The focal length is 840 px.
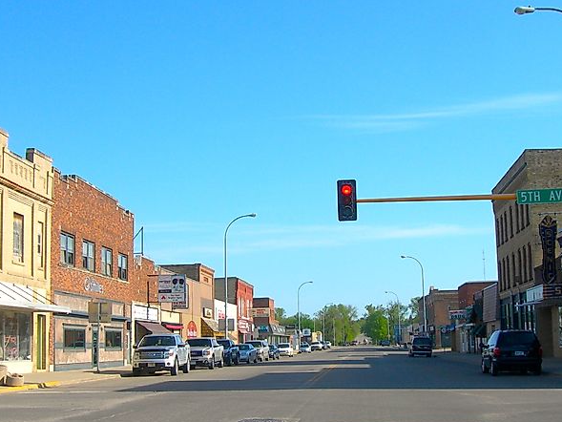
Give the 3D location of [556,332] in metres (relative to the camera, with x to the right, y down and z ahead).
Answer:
(16.05, 7.08, 49.11)

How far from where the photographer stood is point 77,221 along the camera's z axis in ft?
146

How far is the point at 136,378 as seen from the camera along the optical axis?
35273 millimetres

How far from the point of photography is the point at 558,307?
49012mm

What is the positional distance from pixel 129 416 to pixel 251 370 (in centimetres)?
2533

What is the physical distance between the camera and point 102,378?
35355 mm

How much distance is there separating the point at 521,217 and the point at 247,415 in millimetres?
41051

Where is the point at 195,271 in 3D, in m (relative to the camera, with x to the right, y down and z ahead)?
(-7.73, 5.45, 75.57)

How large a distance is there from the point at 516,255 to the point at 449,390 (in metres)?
34.8

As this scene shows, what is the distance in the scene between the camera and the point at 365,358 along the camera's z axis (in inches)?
2697

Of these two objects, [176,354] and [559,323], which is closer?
[176,354]

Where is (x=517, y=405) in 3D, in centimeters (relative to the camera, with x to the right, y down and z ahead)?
(525, 431, 1870)

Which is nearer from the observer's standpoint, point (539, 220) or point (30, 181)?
point (30, 181)

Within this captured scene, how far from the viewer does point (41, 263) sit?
132 feet

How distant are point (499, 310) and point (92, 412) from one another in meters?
49.9

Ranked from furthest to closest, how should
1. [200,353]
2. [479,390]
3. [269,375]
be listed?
[200,353] → [269,375] → [479,390]

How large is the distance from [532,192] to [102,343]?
28.7m

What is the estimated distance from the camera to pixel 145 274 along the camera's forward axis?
57.4 meters

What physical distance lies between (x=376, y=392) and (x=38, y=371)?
2084cm

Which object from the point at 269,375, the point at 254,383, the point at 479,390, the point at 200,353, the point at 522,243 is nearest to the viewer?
the point at 479,390

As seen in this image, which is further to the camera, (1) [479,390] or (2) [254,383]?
(2) [254,383]

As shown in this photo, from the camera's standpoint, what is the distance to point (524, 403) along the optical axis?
1914 cm

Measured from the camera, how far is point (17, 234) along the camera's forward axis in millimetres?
38094
